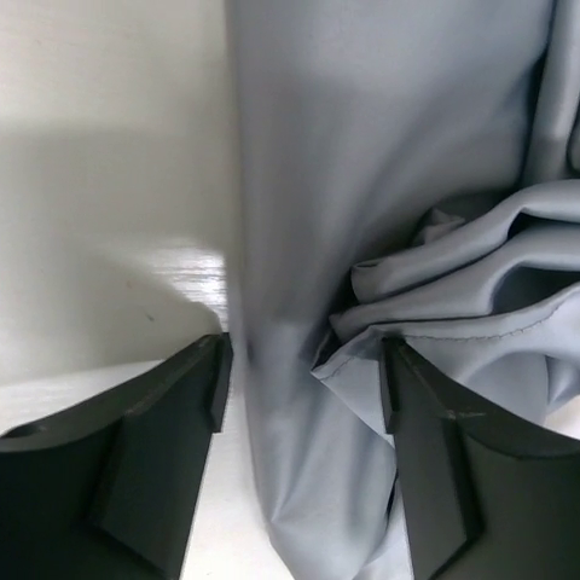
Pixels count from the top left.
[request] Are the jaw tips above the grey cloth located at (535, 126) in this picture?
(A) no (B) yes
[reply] A
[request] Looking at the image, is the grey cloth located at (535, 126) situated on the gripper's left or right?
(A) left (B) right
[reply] B
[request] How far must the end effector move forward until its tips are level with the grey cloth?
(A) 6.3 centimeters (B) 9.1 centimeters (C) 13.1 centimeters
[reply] A
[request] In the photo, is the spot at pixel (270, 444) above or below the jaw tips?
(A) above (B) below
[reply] B
